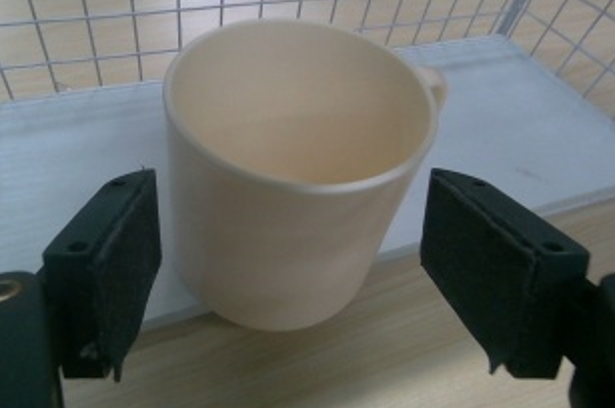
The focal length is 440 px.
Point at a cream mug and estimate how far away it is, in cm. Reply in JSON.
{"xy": [303, 109], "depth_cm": 17.8}
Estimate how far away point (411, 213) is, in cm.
21.7
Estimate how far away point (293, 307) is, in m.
0.147
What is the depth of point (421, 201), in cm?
22.3
